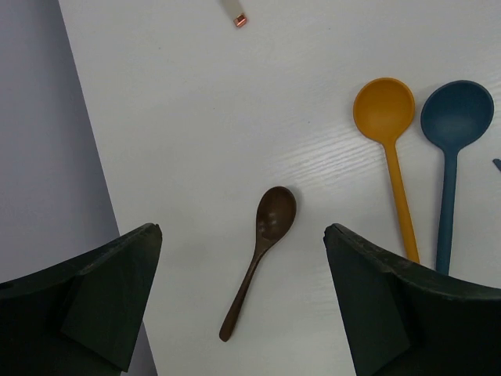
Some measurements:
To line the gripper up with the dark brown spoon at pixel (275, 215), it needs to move 0.025 meters right.
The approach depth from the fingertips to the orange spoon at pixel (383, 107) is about 0.104 meters.
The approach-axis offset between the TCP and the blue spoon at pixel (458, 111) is 0.087 meters.
